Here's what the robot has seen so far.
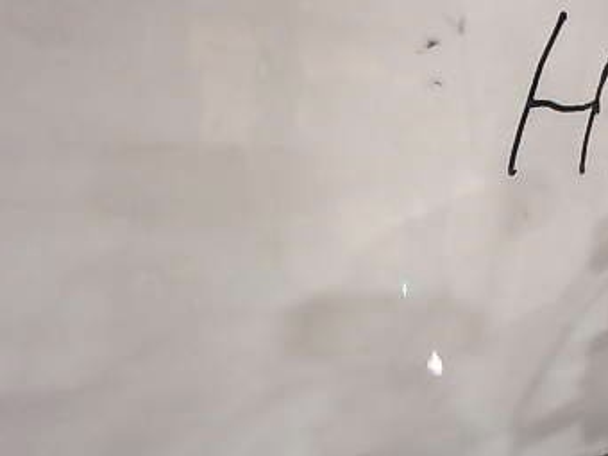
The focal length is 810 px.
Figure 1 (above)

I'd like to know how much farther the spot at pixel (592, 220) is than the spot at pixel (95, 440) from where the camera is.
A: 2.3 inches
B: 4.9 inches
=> A
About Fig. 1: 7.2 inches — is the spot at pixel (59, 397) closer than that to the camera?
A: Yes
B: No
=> B
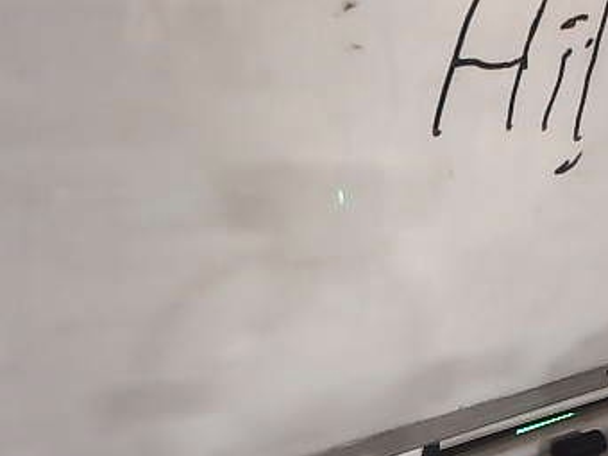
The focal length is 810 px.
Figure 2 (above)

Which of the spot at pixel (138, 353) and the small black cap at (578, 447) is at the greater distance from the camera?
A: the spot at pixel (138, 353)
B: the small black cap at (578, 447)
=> B
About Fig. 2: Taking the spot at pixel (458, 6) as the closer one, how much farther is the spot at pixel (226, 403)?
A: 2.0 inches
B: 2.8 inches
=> A
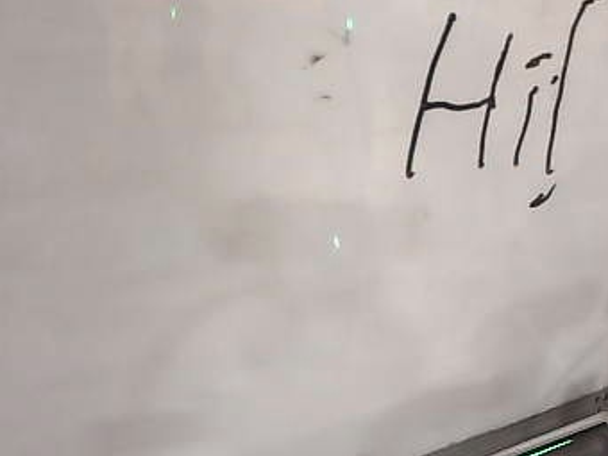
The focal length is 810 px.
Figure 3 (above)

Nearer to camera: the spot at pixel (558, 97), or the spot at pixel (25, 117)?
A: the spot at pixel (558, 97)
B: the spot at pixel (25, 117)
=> B
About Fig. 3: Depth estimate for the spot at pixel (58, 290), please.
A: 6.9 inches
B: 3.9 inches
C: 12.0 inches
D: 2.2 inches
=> C
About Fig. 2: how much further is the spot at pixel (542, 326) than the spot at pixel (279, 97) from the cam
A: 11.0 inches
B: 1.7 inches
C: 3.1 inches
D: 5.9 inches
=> D
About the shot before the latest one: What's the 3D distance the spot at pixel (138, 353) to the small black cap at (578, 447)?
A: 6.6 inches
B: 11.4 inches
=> B
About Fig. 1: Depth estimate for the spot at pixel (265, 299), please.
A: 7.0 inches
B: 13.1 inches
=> B
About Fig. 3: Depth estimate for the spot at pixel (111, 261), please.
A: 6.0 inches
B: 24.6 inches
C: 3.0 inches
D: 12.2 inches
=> D
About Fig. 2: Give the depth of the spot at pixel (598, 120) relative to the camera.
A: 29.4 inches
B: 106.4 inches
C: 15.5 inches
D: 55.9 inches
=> C
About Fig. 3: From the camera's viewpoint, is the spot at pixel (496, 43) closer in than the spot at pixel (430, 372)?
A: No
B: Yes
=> B
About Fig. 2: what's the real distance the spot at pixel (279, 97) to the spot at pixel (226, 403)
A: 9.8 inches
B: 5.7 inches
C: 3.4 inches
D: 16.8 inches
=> B
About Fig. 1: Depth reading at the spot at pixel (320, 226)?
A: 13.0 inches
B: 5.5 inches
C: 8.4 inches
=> A
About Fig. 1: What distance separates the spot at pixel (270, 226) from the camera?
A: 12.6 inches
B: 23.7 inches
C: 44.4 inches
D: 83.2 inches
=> A
